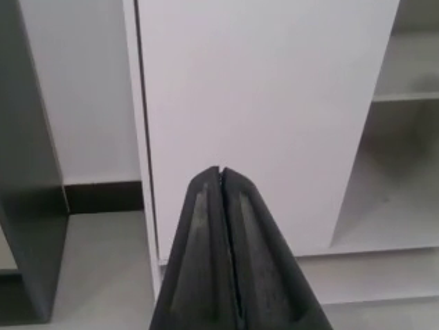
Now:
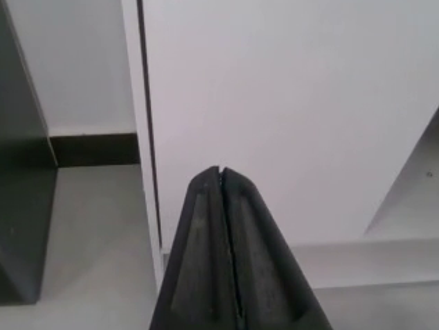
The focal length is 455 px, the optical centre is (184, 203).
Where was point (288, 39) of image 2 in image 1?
[243, 68]
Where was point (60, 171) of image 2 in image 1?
[71, 217]
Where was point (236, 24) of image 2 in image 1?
[205, 57]
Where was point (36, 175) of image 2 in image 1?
[51, 219]
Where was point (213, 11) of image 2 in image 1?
[189, 49]
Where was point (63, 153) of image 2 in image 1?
[74, 201]
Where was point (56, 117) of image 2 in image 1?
[69, 168]
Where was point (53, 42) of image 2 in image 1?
[71, 103]
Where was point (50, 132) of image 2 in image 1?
[65, 181]
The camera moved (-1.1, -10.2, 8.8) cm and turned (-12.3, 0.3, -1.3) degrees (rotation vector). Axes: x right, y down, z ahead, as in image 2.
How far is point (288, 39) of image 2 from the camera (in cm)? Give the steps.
Same point in image 1: (243, 68)
Lens distortion: small
With the camera's turn undone = (243, 68) rotated by (12.3, -0.3, 1.3) degrees = (251, -46)
Disparity in y = -46 − 39 = -85 px
Pixels from centre = -46 − 203 = -249 px
Depth = (focal length × move down − pixels from centre × move ahead) ÷ disparity = (455 × (-10.2) − (-249) × 8.8) ÷ (-85) = (-4641 − (-2191.2)) ÷ (-85) = -2449.8 ÷ (-85) = 28.8 cm
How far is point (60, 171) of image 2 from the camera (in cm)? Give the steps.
Same point in image 1: (71, 217)
Lens distortion: small
With the camera's turn undone = (71, 217) rotated by (12.3, -0.3, 1.3) degrees = (67, 116)
Disparity in y = 116 − 171 = -55 px
Pixels from centre = 116 − 203 = -87 px
Depth = (focal length × move down − pixels from centre × move ahead) ÷ disparity = (455 × (-10.2) − (-87) × 8.8) ÷ (-55) = (-4641 − (-765.6)) ÷ (-55) = -3875.4 ÷ (-55) = 70.5 cm
